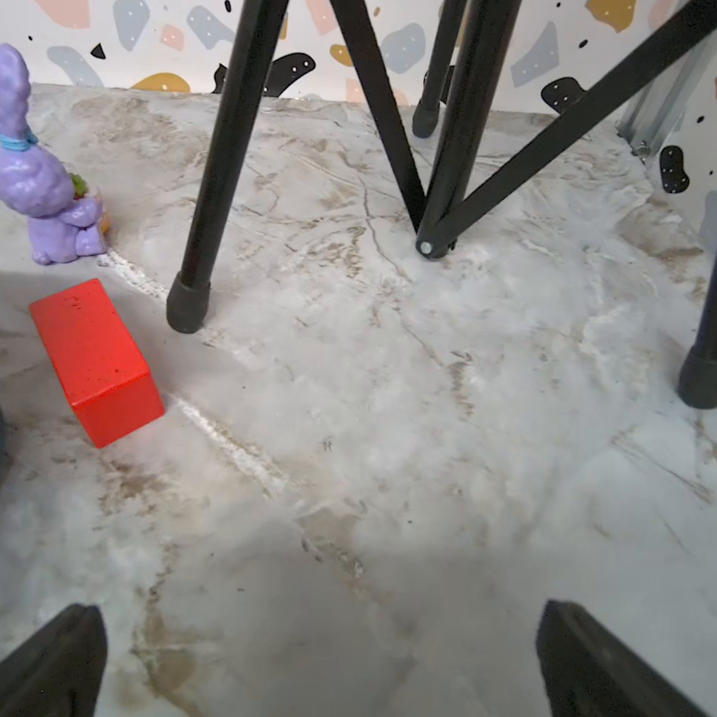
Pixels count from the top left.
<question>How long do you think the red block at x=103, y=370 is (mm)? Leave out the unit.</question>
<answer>61</answer>
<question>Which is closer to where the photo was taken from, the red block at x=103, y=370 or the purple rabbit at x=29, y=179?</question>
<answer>red block</answer>
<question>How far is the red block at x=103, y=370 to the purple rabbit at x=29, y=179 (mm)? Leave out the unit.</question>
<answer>103</answer>
